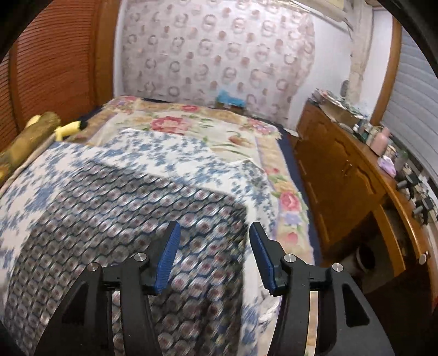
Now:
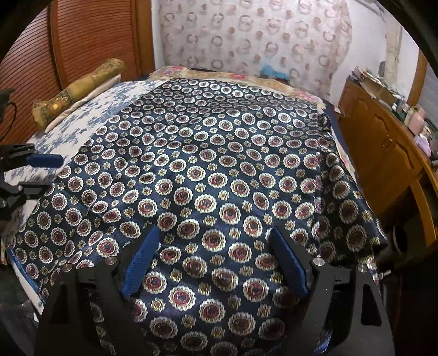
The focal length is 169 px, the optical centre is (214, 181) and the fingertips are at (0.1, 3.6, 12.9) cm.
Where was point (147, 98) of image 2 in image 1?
[68, 190]
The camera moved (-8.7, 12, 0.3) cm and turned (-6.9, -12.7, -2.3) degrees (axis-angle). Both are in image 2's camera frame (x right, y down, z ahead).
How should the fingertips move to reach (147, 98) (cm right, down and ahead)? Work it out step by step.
Same point in image 1: (68, 190)
Lens distortion: too large to triangulate
Depth by eye: about 21.7 cm
Right of the camera: about -10.0 cm
Down from the camera: about -12.3 cm
From the fingertips = (right, down, depth) - fingertips = (-10.0, -12.3, 21.7) - (0.1, 3.6, 12.9) = (-10.1, -15.9, 8.8) cm
Between the fingers? no
